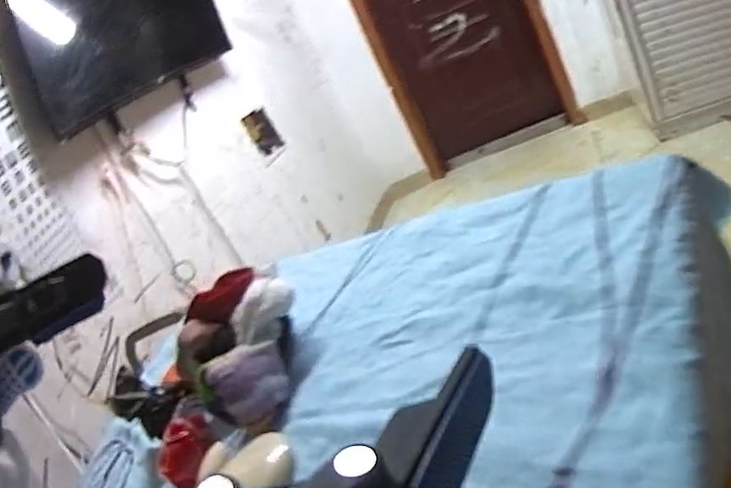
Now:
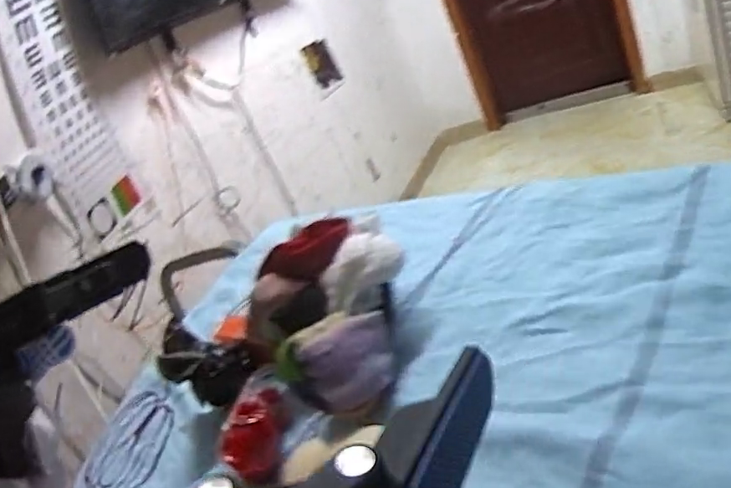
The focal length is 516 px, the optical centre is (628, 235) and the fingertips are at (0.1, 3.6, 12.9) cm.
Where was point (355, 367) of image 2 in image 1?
[252, 386]
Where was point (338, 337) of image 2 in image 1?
[238, 362]
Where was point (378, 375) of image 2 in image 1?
[271, 392]
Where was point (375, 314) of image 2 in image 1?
[270, 343]
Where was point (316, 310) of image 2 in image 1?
[228, 345]
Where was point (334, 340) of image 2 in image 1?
[235, 364]
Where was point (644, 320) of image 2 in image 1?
[472, 323]
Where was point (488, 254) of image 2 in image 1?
[367, 286]
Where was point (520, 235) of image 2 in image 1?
[394, 266]
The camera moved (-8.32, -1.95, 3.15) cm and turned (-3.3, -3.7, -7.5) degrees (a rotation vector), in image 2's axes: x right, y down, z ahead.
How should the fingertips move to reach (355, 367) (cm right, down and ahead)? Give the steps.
In image 1: (252, 386)
Lens distortion: too large to triangulate
Depth by eye ≈ 23.0 cm
Right of the camera ≈ -13.9 cm
Down from the camera ≈ 6.7 cm
Offset = (right, down, depth) - fingertips = (-13.9, 6.7, 23.0) - (0.1, 3.6, 12.9) = (-14.0, 3.1, 10.1) cm
Between the fingers? no
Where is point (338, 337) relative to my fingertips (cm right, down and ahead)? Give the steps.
In image 1: (238, 362)
Lens distortion: too large to triangulate
Depth by eye ≈ 23.1 cm
Right of the camera ≈ -14.9 cm
Down from the camera ≈ 5.2 cm
Offset = (right, down, depth) - fingertips = (-14.9, 5.2, 23.1) - (0.1, 3.6, 12.9) = (-15.0, 1.6, 10.2) cm
Between the fingers? no
